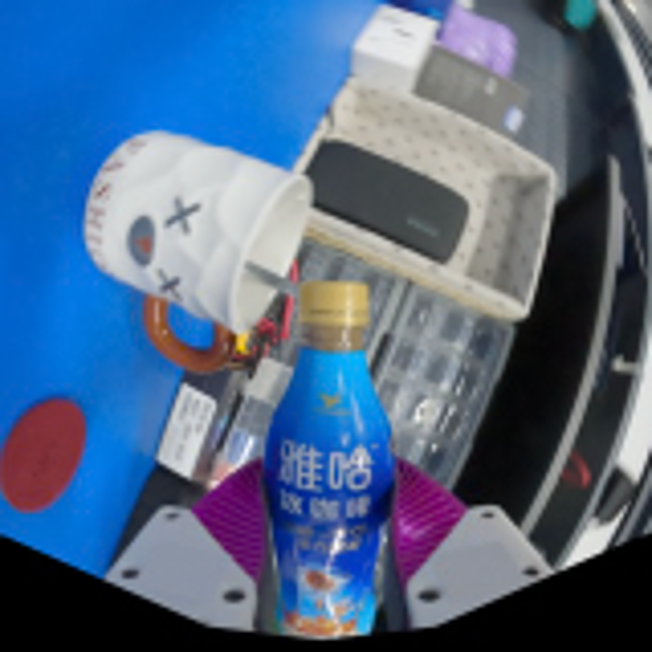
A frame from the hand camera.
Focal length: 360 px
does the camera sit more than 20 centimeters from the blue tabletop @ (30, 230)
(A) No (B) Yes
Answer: A
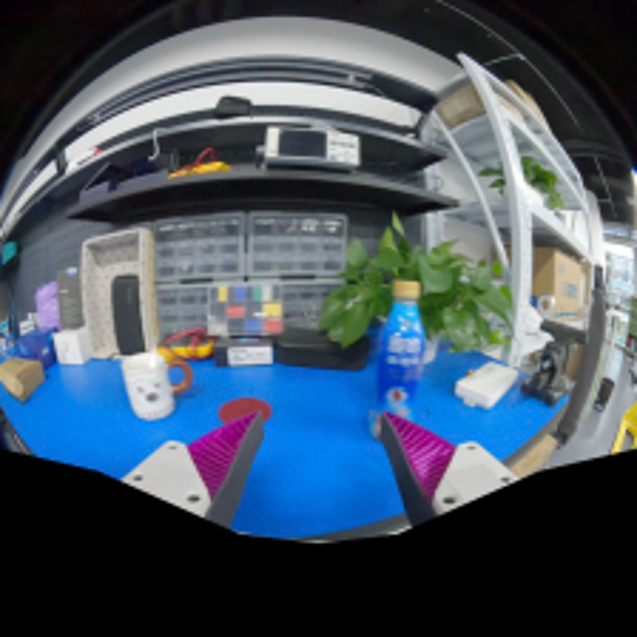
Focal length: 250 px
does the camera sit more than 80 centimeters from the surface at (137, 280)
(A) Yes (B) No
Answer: B
